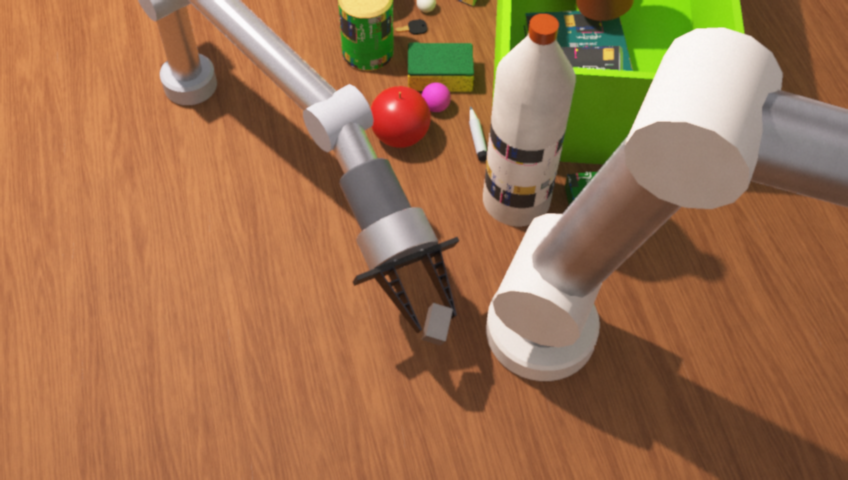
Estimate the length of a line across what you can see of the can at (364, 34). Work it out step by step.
True span ≈ 7.0 cm
Opposite edges: (341, 35), (392, 34)
Span in the image = √((392 − 341)² + (35 − 34)²) = 51 px
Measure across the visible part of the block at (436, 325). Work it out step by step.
True span ≈ 4.2 cm
Opposite edges: (432, 342), (441, 305)
Span in the image = √((441 − 432)² + (342 − 305)²) = 38 px
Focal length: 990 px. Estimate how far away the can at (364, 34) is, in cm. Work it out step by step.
Distance = focal length × true span / span in the image = 990 × 7.0 / 51 = 135.9 cm
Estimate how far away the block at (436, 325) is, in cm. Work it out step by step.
Distance = focal length × true span / span in the image = 990 × 4.2 / 38 = 109.4 cm
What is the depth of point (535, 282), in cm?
103.0
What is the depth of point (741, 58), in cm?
77.7
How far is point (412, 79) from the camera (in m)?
1.375
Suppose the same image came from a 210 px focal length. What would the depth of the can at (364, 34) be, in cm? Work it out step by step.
Distance = focal length × true span / span in the image = 210 × 7.0 / 51 = 28.8 cm
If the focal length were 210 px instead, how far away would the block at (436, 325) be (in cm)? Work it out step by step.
Distance = focal length × true span / span in the image = 210 × 4.2 / 38 = 23.2 cm
